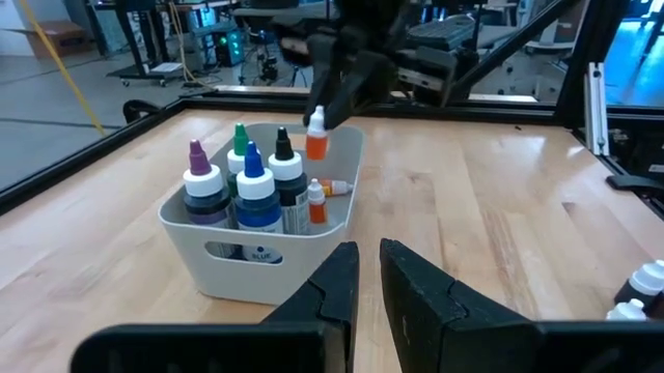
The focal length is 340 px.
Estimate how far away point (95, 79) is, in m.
4.269
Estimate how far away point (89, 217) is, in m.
0.383
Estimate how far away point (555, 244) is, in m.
0.329
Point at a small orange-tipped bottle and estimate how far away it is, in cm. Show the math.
Position in the image: (316, 135)
Opposite edges: (316, 106), (316, 160)
Size in pixels = 160 - 106 = 54 px
Actual size ~ 4.7 cm
Distance = focal length * actual size / size in pixels = 340 * 4.7 / 54 = 29.6 cm
